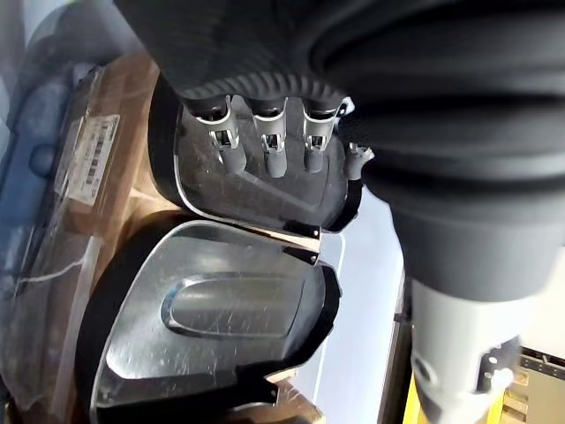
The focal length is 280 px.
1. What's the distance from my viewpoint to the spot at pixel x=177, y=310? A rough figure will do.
The spot at pixel x=177, y=310 appears at a camera distance of 237 mm.
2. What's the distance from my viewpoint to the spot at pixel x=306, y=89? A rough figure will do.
The spot at pixel x=306, y=89 appears at a camera distance of 86 mm.
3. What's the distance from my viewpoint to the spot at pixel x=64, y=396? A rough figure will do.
The spot at pixel x=64, y=396 appears at a camera distance of 207 mm.
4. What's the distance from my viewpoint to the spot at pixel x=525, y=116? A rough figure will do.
The spot at pixel x=525, y=116 appears at a camera distance of 42 mm.
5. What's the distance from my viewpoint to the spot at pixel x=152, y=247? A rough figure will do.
The spot at pixel x=152, y=247 appears at a camera distance of 187 mm.
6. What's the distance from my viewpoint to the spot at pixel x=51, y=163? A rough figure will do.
The spot at pixel x=51, y=163 appears at a camera distance of 346 mm.
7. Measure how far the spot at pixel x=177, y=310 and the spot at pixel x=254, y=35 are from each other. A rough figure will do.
In the real scene, the spot at pixel x=177, y=310 and the spot at pixel x=254, y=35 are separated by 225 mm, point to point.
